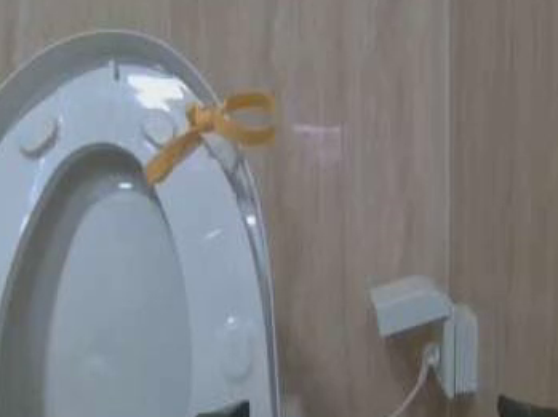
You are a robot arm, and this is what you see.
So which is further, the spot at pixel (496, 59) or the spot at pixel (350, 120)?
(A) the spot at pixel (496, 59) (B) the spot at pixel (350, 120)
B
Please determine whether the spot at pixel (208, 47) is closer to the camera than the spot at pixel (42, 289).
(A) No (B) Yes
A
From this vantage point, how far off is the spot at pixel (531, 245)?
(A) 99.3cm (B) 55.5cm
B
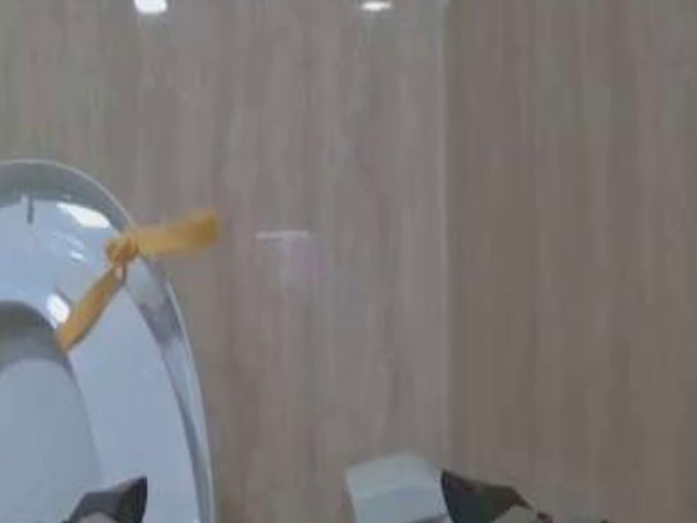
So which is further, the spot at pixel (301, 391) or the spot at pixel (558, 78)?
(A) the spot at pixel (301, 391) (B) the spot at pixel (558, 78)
A
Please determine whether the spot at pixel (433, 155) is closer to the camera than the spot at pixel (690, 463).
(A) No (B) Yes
A
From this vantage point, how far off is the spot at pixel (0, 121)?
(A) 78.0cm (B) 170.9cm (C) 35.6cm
A
